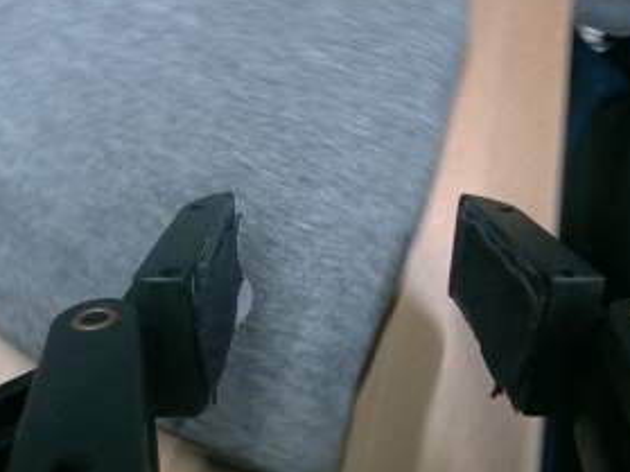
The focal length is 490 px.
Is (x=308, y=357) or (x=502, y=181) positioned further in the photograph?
(x=502, y=181)

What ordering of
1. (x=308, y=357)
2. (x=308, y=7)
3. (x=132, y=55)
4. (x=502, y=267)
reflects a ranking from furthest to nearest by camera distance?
(x=308, y=7), (x=132, y=55), (x=308, y=357), (x=502, y=267)

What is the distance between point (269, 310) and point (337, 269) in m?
0.024

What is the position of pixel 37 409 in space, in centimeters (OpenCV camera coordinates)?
(-3.1, 2.0, 5.4)

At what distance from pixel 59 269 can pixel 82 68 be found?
0.070 metres

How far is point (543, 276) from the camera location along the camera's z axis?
0.075 m

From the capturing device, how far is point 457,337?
0.158 m

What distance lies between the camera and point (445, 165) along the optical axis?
17.9 centimetres

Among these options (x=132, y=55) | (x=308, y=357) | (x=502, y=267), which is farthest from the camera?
(x=132, y=55)

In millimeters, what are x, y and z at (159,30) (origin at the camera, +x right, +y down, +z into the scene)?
(-56, -73, 174)

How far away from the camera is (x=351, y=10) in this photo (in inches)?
7.51

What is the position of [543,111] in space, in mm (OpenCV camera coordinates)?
(91, -50, 196)

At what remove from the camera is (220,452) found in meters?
0.129

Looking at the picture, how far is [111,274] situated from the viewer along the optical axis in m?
0.140

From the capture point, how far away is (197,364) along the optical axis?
0.253 ft

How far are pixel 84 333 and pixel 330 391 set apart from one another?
0.284ft

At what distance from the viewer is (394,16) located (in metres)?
0.192

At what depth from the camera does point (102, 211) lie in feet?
0.479

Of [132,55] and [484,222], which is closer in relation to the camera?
[484,222]

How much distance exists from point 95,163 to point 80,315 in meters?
0.094

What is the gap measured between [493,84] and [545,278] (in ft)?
0.472

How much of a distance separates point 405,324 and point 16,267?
118 millimetres

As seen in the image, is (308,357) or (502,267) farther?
(308,357)
